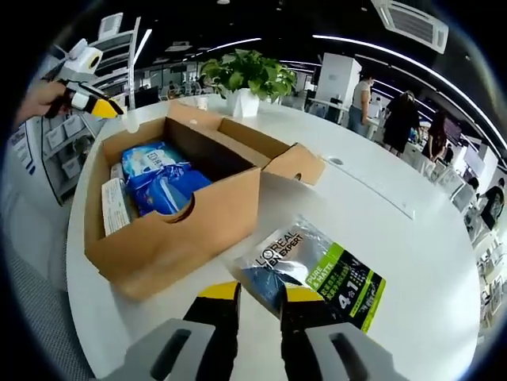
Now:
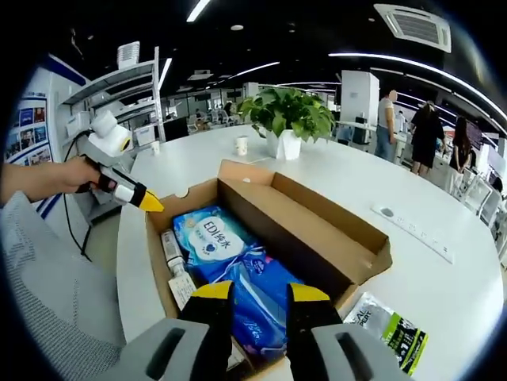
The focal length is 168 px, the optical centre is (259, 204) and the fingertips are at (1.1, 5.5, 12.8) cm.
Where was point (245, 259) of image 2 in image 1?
[168, 167]
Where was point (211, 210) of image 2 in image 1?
[157, 146]
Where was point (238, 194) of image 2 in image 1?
[177, 123]
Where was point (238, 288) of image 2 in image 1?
[154, 186]
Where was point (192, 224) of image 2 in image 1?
[138, 156]
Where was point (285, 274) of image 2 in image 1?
[200, 177]
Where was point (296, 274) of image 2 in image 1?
[213, 180]
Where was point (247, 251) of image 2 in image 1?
[174, 165]
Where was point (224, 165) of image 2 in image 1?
[173, 106]
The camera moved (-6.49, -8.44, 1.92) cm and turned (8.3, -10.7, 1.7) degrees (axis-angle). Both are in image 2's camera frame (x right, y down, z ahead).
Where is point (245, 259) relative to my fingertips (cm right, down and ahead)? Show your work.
In image 1: (168, 167)
Lens distortion: too large to triangulate
Depth ≈ 20.4 cm
Right of the camera ≈ -1.7 cm
Down from the camera ≈ 7.0 cm
From the fingertips = (right, down, depth) - fingertips = (-1.7, 7.0, 20.4) - (1.1, 5.5, 12.8) = (-2.8, 1.5, 7.6) cm
Between the fingers? no
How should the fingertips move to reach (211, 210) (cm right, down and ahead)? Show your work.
In image 1: (157, 146)
Lens distortion: too large to triangulate
Depth ≈ 32.3 cm
Right of the camera ≈ -9.5 cm
Down from the camera ≈ 1.2 cm
From the fingertips = (right, down, depth) - fingertips = (-9.5, 1.2, 32.3) - (1.1, 5.5, 12.8) = (-10.6, -4.3, 19.5) cm
Between the fingers? no
